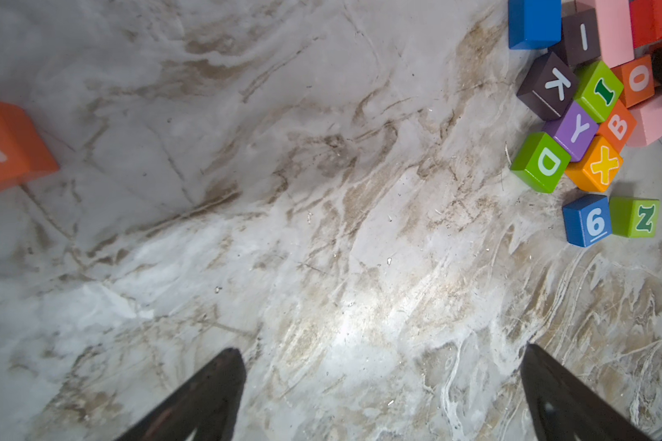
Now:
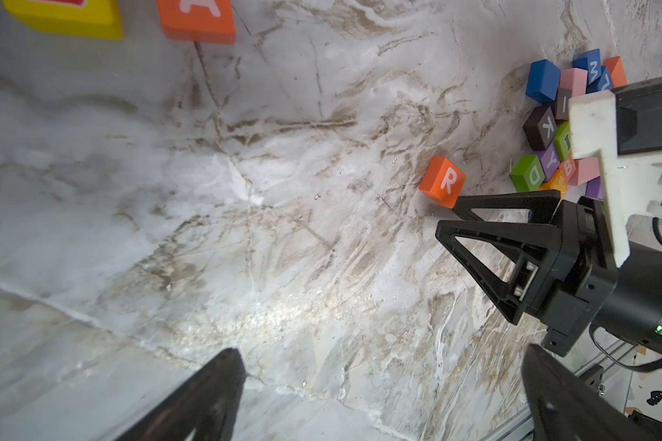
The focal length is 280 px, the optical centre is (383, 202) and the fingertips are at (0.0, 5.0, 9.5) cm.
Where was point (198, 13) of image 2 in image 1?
out of view
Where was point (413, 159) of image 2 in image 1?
[338, 205]
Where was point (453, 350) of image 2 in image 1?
[474, 407]
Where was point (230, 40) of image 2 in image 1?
[54, 167]
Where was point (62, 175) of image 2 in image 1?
out of view
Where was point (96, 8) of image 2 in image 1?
out of view
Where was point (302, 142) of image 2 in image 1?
[177, 238]
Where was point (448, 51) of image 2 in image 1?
[351, 50]
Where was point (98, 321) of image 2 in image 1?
out of view
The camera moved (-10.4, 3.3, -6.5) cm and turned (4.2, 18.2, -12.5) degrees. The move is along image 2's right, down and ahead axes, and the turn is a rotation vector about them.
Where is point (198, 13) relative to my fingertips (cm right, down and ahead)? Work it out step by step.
Same point in image 1: out of view, so can't triangulate
Estimated depth ~ 12.7 cm
Right of the camera ~ -8.4 cm
Down from the camera ~ -8.1 cm
Offset = (right, down, depth) - fingertips = (-8.4, -8.1, 12.7) - (0.0, 5.0, 9.5) = (-8.4, -13.1, 3.2) cm
Between the fingers? no
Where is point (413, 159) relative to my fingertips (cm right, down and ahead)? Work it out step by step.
Same point in image 1: (338, 205)
Lens distortion: small
With the camera's turn undone = (338, 205) rotated by (-4.2, -18.2, 12.5) degrees = (237, 206)
Parallax in x = 237 - 413 = -176 px
Pixels from centre = 237 - 383 = -146 px
Depth = (focal length * move right - pixels from centre * move ahead) / parallax = (280 * (-10.4) - (-146) * (-6.5)) / (-176) = (-2912 - 949) / (-176) = -3861 / (-176) = 21.9 cm
Right of the camera ~ 2.4 cm
Down from the camera ~ -3.2 cm
Offset = (right, down, depth) - fingertips = (2.4, -3.2, 21.9) - (0.0, 5.0, 9.5) = (2.4, -8.2, 12.4) cm
Between the fingers? no
